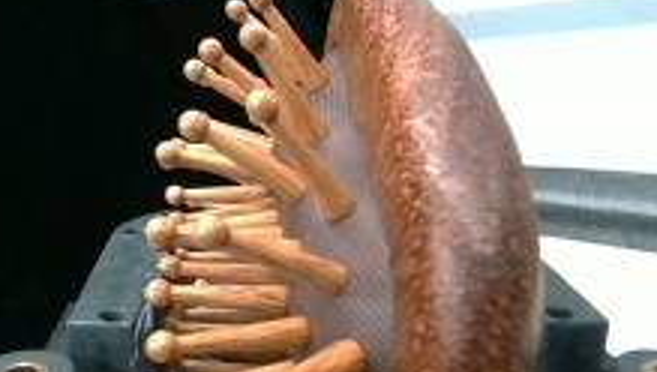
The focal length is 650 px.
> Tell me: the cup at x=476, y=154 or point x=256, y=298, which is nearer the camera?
not in view
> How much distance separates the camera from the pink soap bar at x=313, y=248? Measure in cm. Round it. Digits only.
no pink soap bar in view
> Find a brush. Give the pixel, then the depth in cm.
x=430, y=253, 7 centimeters
